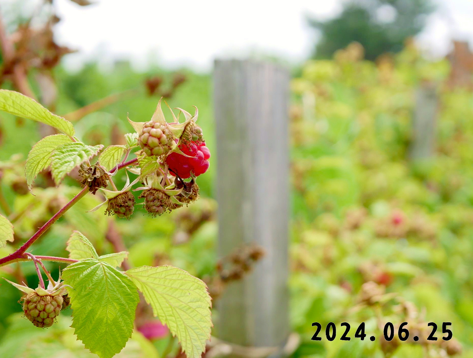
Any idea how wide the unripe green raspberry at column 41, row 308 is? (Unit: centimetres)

1.5 centimetres

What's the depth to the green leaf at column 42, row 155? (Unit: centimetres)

26.9 centimetres

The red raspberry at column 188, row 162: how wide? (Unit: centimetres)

1.9 centimetres

